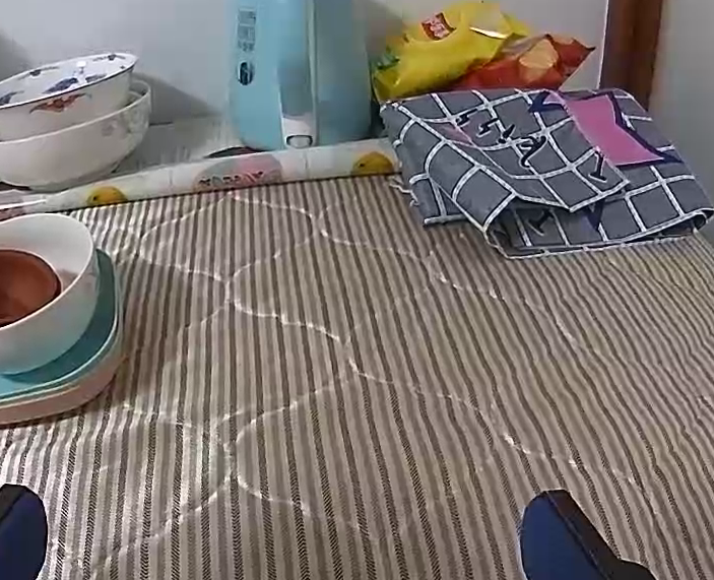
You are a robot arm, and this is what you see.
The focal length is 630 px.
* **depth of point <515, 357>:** 0.397 meters
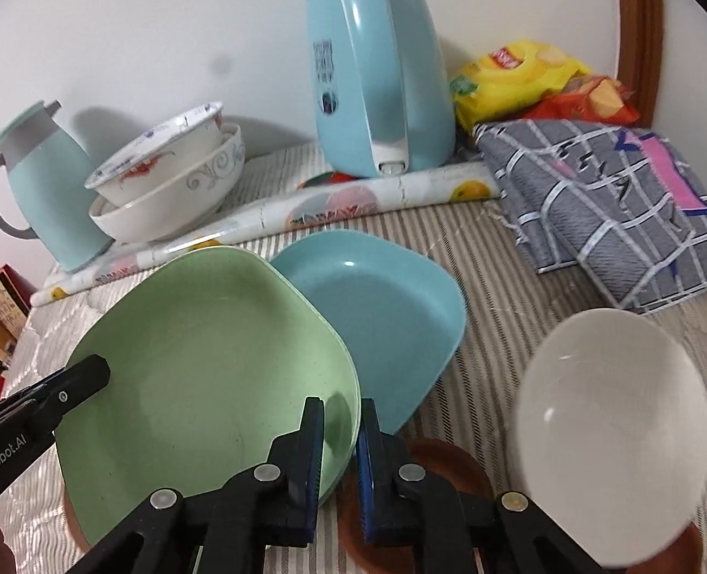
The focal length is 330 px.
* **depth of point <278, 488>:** 0.067 meters
